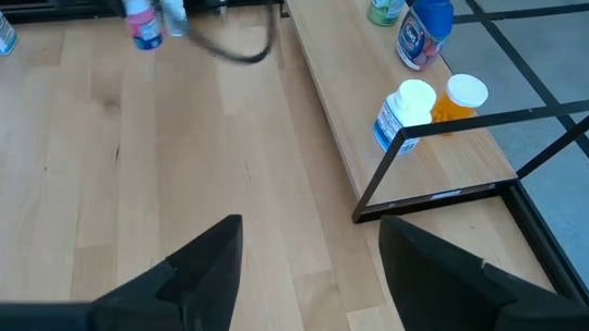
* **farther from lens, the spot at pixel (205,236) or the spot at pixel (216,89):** The spot at pixel (216,89).
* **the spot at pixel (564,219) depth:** 150.0 cm.
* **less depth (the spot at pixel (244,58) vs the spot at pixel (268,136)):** The spot at pixel (268,136).
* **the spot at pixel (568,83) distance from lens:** 194.8 cm.
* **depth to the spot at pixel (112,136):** 46.9 cm.
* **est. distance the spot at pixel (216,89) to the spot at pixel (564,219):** 160.6 cm.
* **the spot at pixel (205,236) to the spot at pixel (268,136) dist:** 41.3 cm.
